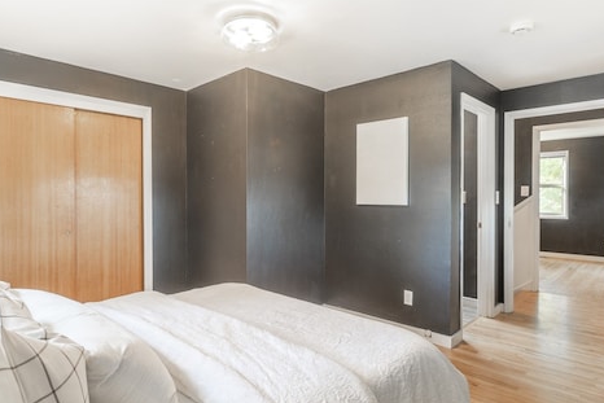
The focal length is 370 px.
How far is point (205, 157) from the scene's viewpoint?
357cm

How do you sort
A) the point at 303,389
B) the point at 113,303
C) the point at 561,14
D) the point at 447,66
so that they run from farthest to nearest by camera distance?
the point at 447,66, the point at 561,14, the point at 113,303, the point at 303,389

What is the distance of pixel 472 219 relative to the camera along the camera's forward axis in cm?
424

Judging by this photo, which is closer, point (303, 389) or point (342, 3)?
point (303, 389)

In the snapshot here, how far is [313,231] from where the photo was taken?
12.6ft

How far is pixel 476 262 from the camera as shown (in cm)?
414

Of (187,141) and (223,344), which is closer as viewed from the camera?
(223,344)

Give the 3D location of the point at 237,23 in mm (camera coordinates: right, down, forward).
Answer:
(-386, -1058, 2217)

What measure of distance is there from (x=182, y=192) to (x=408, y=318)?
8.13 ft

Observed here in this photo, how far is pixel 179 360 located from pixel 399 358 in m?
0.79

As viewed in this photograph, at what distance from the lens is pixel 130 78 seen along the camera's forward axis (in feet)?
11.0

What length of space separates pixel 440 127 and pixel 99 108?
9.49 feet

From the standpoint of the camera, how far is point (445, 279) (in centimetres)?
304

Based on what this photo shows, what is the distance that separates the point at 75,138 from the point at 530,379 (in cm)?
384

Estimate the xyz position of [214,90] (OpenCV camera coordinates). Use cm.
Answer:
(-83, -105, 348)

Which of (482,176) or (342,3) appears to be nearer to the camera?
(342,3)

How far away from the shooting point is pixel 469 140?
13.8 ft

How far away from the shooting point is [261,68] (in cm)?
321

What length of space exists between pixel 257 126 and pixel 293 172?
0.60 meters

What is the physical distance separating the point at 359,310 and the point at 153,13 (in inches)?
117

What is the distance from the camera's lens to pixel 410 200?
3270 mm

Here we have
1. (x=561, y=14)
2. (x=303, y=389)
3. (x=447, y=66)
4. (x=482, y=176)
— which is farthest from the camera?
(x=482, y=176)

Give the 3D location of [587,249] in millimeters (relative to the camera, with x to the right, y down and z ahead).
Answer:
(5179, 875, 6992)
